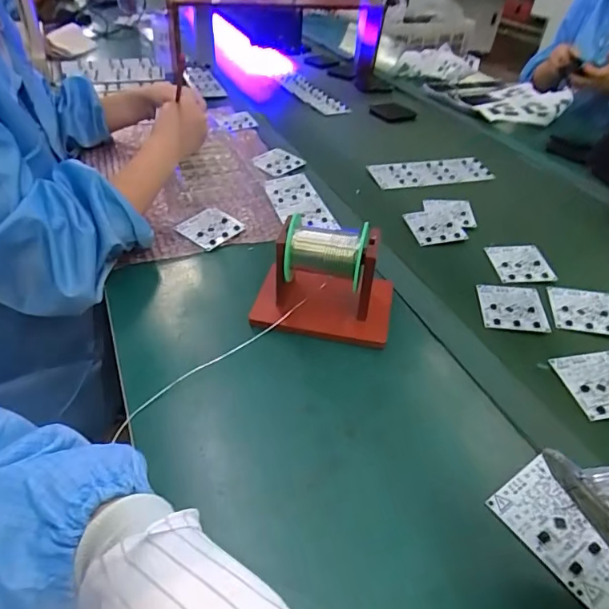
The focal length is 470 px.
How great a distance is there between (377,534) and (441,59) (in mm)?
1297

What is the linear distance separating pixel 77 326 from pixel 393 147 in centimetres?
72.4

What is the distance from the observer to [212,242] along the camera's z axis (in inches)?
23.30

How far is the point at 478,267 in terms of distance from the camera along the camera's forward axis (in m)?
0.596

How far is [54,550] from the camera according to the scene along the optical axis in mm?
218

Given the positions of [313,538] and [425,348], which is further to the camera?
[425,348]

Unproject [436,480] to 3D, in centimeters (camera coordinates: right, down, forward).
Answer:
(10.2, 13.7, 36.5)

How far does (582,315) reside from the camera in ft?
1.724

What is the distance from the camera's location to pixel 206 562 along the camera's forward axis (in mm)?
199

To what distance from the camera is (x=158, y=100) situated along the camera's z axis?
73.4cm

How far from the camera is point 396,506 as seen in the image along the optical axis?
0.347 meters

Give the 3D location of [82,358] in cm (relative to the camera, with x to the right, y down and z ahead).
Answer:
(-32.6, 7.9, 68.8)

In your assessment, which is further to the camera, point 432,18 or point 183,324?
point 432,18

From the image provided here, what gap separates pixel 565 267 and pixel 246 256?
513 mm

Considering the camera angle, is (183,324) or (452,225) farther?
(452,225)

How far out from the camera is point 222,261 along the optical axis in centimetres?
56.5

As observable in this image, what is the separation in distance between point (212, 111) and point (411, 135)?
1.402 ft

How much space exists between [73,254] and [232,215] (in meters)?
0.206

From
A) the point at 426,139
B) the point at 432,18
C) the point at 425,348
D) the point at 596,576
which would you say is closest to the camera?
the point at 596,576

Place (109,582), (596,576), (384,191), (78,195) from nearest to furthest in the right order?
1. (109,582)
2. (596,576)
3. (78,195)
4. (384,191)

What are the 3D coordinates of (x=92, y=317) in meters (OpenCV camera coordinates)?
(-0.298, 0.019, 0.659)

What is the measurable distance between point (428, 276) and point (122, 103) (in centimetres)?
57.7

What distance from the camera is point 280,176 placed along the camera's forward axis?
0.732 meters
